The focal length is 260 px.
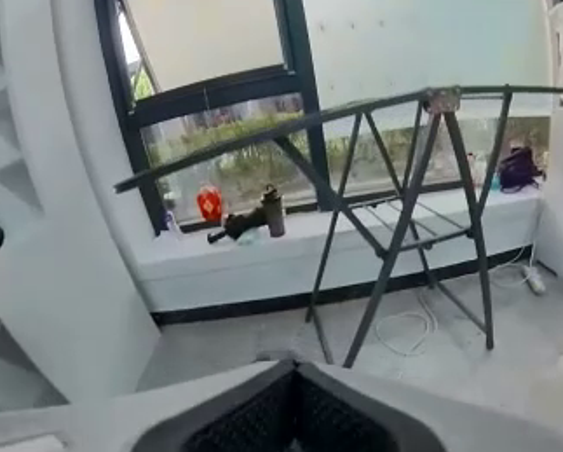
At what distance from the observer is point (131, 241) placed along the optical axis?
118.3cm

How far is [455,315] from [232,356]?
1.00 m

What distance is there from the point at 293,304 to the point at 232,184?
719 millimetres

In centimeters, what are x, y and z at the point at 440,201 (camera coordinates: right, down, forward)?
(80.5, -13.0, 121.4)

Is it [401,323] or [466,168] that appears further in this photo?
[401,323]

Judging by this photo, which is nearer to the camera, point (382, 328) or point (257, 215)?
point (382, 328)

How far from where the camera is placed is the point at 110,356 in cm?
87.1

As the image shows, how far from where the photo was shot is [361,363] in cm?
90.5

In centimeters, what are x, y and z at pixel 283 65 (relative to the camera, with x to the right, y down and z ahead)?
(0.2, -73.2, 110.7)

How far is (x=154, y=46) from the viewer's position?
1.17 meters

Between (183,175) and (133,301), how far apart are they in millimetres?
708

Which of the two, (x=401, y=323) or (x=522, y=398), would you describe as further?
(x=401, y=323)

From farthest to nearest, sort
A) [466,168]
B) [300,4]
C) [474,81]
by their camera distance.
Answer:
[474,81] > [300,4] > [466,168]

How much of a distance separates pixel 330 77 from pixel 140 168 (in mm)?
1057

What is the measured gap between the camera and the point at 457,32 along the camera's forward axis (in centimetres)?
104.5

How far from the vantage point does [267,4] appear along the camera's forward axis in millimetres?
1083

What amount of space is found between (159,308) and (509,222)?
6.096ft

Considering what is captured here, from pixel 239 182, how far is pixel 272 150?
25.0 cm

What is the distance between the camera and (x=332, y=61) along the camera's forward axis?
3.775 feet

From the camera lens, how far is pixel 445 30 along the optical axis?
1049 millimetres

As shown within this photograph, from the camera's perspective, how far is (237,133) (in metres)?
1.33

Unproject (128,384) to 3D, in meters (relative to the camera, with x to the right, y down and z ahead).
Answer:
(-0.641, 0.648, 0.912)

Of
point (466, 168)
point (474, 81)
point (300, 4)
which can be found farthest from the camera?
point (474, 81)
